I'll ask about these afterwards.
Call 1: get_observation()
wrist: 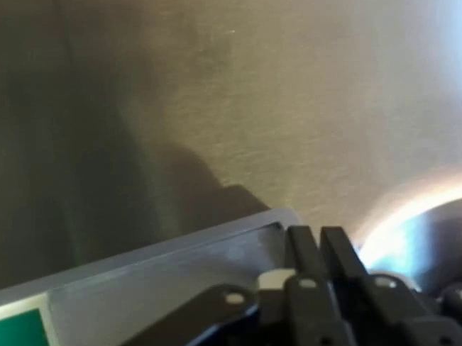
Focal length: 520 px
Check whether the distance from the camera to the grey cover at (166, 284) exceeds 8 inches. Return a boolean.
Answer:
False
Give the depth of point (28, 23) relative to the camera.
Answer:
8.4 inches.
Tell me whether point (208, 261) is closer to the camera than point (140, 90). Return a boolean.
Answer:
True
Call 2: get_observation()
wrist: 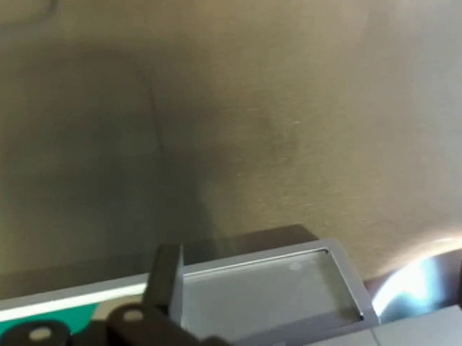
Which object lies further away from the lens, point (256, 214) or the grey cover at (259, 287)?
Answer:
Point (256, 214).
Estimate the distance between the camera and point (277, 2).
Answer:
16.6 inches.
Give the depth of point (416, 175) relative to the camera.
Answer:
12.6 inches.
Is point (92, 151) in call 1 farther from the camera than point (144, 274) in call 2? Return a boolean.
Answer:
False
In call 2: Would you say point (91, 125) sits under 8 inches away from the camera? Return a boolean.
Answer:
False
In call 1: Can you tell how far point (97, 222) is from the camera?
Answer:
7.0 inches.
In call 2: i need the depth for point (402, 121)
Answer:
13.8 inches.
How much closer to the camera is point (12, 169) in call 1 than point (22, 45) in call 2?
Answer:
6.3 inches.
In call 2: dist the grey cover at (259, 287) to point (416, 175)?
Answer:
5.4 inches.
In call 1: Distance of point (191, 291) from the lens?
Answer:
6.5 inches.
